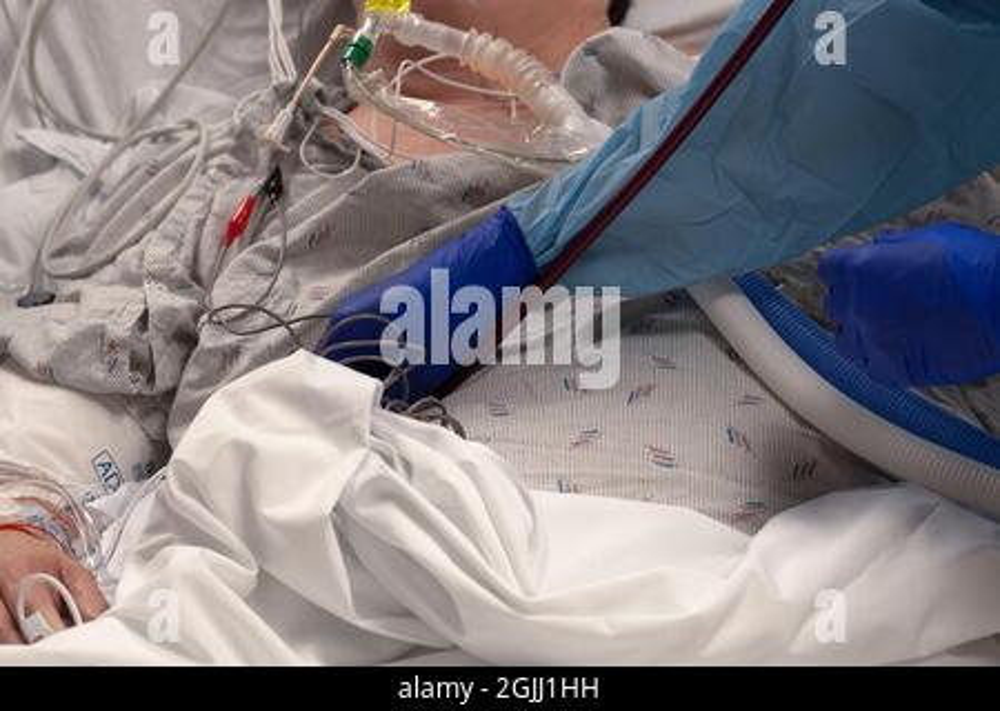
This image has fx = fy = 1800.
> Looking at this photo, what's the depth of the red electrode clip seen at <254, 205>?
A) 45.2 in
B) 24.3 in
A
